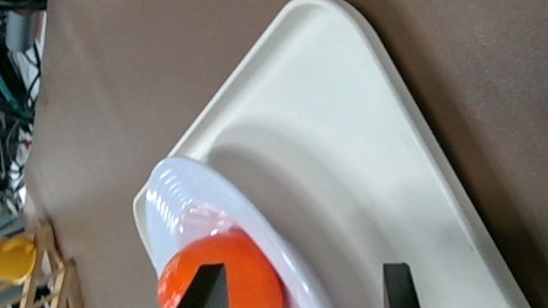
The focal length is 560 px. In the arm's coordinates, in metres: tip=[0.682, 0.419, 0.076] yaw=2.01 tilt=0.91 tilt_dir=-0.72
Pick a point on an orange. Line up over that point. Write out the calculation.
Orange: at (255, 286)
Going straight down, the gripper lands at: (448, 199)
Gap right in the picture ~ -0.106 m
Gap up in the picture ~ -0.106 m
Picture right, in the arm's axes = (cos(yaw), sin(yaw)) = (cos(2.01), sin(2.01)) = (-0.425, 0.905)
Picture up, in the arm's axes = (-sin(yaw), cos(yaw)) = (-0.905, -0.425)
Move = gap right * picture right + gap up * picture up = -0.106 * (-0.425, 0.905) + (-0.106) * (-0.905, -0.425) = (0.141, -0.051) m
Goal = tip + move = (0.682, 0.419) + (0.141, -0.051) = (0.823, 0.368) m
Distance to move = sqrt(0.141**2 + (-0.051)**2) = 0.150 m
Lined up already (within 0.02 m)? 0.150 >= 0.02, so no
